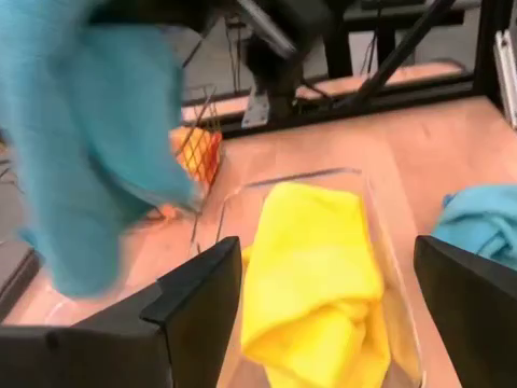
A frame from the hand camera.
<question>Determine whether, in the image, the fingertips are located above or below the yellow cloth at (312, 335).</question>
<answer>above</answer>
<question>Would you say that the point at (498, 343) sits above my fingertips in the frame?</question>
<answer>no</answer>
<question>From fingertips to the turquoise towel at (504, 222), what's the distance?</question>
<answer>0.310 metres</answer>
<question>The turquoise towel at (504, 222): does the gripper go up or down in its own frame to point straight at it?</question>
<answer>down</answer>
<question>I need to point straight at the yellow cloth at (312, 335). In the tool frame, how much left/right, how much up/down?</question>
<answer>right: 0.003 metres / down: 0.140 metres</answer>
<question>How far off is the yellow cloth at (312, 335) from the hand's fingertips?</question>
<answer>0.187 metres</answer>
